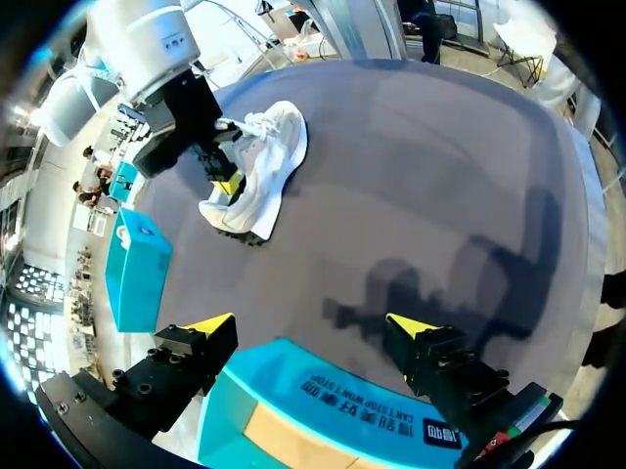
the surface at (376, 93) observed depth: 13 inches
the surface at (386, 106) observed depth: 12 inches
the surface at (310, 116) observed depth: 15 inches
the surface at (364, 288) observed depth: 10 inches
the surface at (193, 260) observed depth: 17 inches
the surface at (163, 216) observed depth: 22 inches
